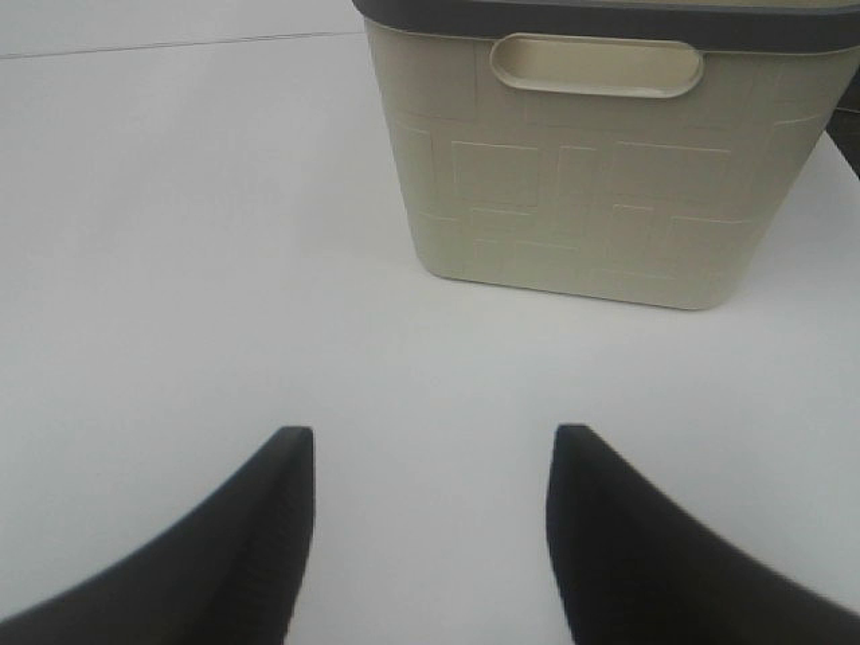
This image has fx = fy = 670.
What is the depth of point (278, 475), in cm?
9.6
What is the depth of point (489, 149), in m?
0.36
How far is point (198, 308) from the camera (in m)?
0.48
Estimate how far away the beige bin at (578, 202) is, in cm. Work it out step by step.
Physical size ≈ 21.6 cm
Opposite edges: (393, 155), (809, 155)
Size in the image = 809 − 393 = 416 px
Depth = focal length × physical size / size in the image = 670 × 21.6 / 416 = 34.8 cm
